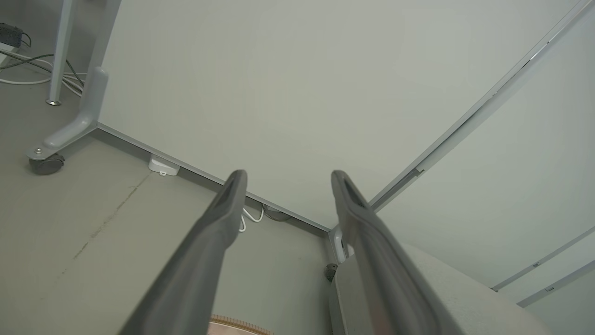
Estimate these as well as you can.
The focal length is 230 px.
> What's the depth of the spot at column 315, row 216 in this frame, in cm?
Approximately 92.7 cm.
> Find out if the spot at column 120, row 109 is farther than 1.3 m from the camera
no
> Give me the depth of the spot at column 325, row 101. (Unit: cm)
67.1 cm from the camera.
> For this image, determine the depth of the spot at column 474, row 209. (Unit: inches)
It's roughly 37.3 in from the lens.
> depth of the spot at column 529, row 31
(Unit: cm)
About 58.9 cm.
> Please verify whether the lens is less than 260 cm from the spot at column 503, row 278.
yes
